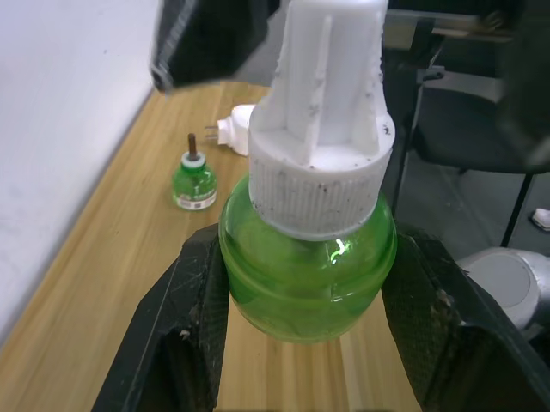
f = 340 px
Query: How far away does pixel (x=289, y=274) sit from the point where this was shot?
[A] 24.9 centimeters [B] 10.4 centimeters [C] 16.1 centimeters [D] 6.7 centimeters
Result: [D]
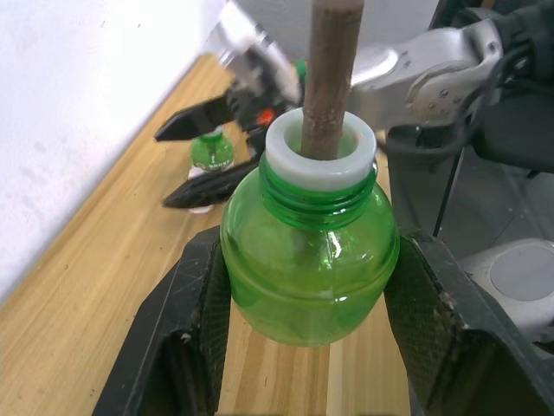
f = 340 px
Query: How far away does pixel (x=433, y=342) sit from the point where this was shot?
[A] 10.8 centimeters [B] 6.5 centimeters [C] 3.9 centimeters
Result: [B]
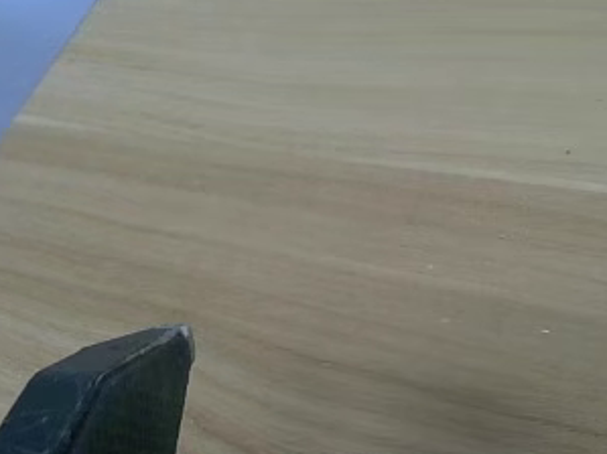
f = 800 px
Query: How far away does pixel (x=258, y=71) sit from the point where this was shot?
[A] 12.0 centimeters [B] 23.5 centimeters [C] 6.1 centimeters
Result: [B]
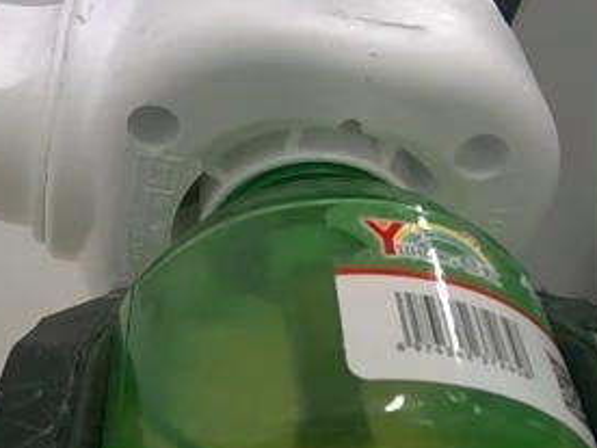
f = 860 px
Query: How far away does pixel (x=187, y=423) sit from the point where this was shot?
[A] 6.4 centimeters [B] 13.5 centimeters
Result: [A]
